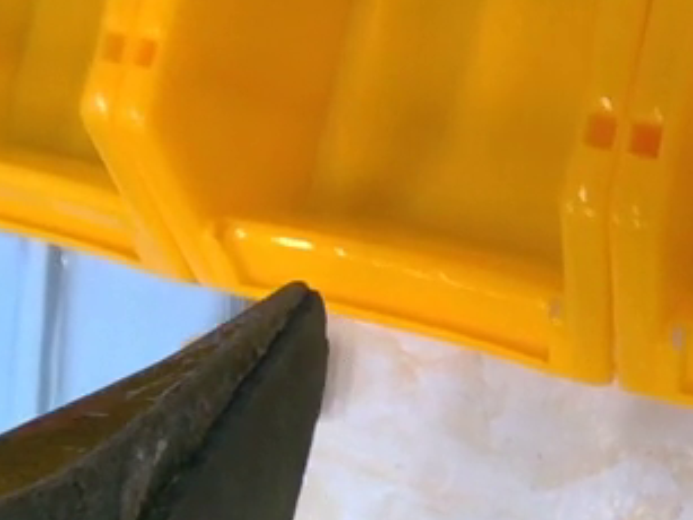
(1) need distance pixel (348, 455) to pixel (509, 82)
Use cm.
Solution: Approximately 11.9 centimeters.
(2) Tell me the distance from the viewpoint to pixel (118, 202). Use cm.
Solution: I'd say 28.2 centimeters.
(3) Which is the more faraway one, pixel (107, 148) or pixel (186, 507)?
Solution: Pixel (107, 148) lies farther out.
